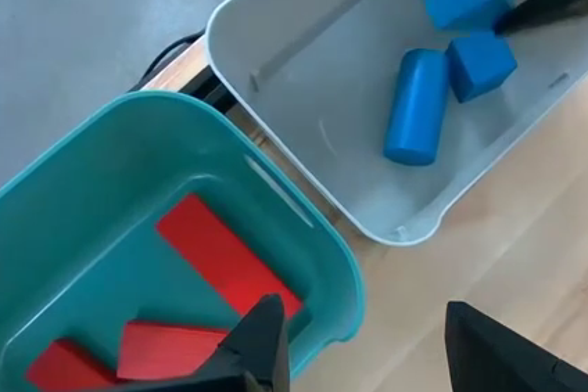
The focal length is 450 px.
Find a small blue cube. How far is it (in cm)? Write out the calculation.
Pixel: (480, 54)
Opposite edges: (449, 75), (509, 49)
Size in the image = √((509 - 449)² + (75 - 49)²) = 65 px
True size ≈ 3.6 cm
Distance from the camera = focal length × true size / size in the image = 450 × 3.6 / 65 = 24.9 cm
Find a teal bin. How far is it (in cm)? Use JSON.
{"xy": [56, 265], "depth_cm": 24.6}
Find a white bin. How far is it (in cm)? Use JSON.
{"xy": [308, 49], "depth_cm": 27.5}
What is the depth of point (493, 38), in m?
0.259
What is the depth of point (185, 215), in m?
0.252
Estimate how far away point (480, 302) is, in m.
0.279
